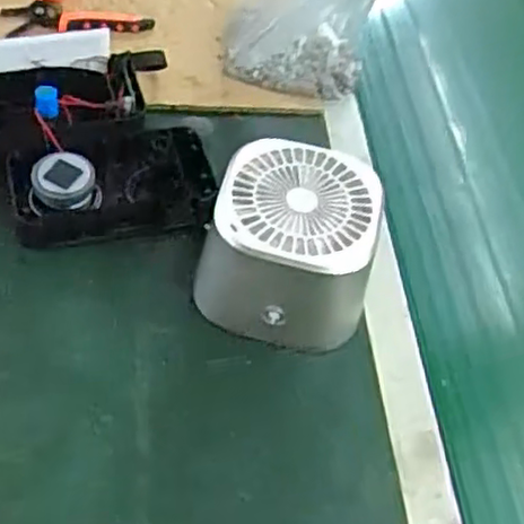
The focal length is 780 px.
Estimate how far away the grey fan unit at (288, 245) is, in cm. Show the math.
Edges: (315, 145), (266, 343)
Actual span ~ 16.6 cm
Span in the image = sqrt((315 - 266)**2 + (343 - 145)**2) = 204 px
Depth = focal length * actual span / span in the image = 780 * 16.6 / 204 = 63.5 cm
